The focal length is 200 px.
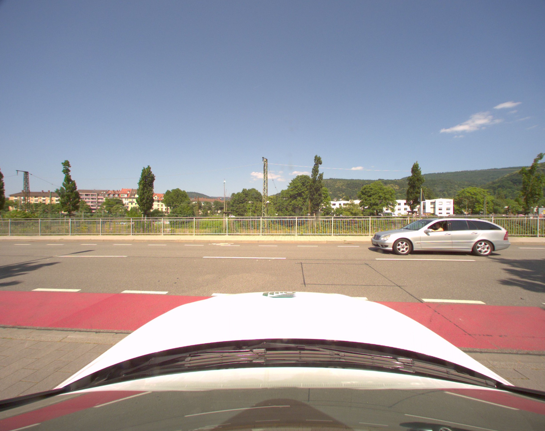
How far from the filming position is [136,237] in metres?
13.9

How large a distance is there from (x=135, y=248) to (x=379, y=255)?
419 inches

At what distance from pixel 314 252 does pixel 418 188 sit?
36.4 ft

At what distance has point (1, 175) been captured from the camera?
18.5 metres

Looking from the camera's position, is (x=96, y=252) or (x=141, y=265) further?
(x=96, y=252)

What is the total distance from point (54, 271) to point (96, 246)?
19.6ft

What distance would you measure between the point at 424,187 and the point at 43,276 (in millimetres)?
19014

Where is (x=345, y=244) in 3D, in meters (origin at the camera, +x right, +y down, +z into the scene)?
(3.58, 1.56, 10.61)

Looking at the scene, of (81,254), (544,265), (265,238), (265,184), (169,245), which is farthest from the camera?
(265,184)

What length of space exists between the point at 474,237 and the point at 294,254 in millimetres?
6542

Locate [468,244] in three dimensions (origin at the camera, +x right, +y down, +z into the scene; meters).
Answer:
(6.95, 1.08, 7.39)

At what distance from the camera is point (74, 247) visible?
1027cm

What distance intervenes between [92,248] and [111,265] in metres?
4.97

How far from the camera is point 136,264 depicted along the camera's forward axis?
6.49m

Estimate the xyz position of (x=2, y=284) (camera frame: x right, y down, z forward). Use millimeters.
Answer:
(-6434, 1622, 4792)

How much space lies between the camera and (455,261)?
6373 mm

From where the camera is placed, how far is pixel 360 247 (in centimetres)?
943

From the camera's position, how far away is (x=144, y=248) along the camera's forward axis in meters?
9.90

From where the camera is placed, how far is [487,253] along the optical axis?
735 centimetres

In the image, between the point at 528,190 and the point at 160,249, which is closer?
the point at 160,249

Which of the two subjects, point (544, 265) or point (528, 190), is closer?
point (544, 265)

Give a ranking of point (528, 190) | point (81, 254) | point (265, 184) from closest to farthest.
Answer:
point (81, 254) → point (528, 190) → point (265, 184)

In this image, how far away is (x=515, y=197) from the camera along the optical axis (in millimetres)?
14206
